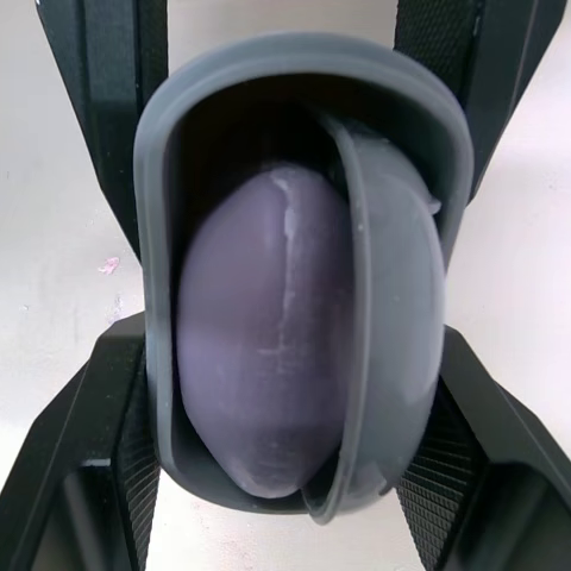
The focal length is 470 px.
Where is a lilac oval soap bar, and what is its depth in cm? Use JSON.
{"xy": [264, 303], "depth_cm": 5.4}
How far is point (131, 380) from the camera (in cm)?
6.4
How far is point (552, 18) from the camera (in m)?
0.06
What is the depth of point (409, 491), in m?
0.07
